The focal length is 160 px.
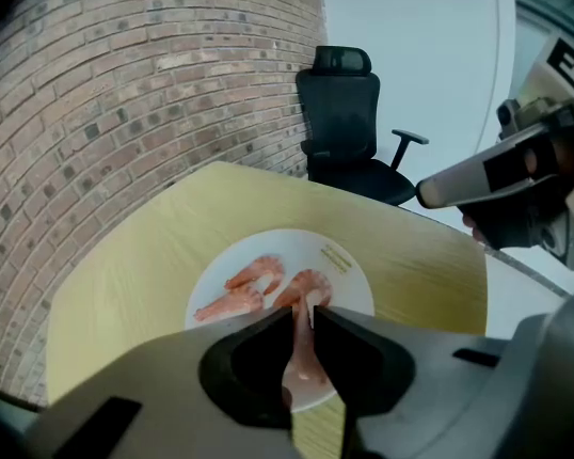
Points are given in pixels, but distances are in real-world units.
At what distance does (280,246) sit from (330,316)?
9.3cm

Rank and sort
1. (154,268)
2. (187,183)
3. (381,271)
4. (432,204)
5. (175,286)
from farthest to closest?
(187,183), (154,268), (175,286), (381,271), (432,204)

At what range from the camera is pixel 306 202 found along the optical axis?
0.224 meters

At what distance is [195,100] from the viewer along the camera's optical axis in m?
0.453

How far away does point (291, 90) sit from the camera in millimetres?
726

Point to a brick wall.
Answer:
(116,80)

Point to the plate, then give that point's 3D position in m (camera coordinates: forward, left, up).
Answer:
(278,242), at (0.168, 0.008, -0.014)

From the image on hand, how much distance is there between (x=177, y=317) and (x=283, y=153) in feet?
3.083

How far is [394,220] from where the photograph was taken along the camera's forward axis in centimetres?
17.2

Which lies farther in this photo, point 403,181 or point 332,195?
point 403,181

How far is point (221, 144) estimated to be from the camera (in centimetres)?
61.4

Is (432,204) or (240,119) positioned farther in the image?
(240,119)

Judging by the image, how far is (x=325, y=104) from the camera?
2.488 ft

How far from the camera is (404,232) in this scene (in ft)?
0.516

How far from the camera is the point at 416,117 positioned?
0.721 meters

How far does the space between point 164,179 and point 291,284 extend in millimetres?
626

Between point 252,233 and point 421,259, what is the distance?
0.634 feet

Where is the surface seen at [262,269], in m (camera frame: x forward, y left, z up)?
(0.151, 0.023, -0.038)

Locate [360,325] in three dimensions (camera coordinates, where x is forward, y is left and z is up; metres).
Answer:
(0.071, -0.037, -0.050)
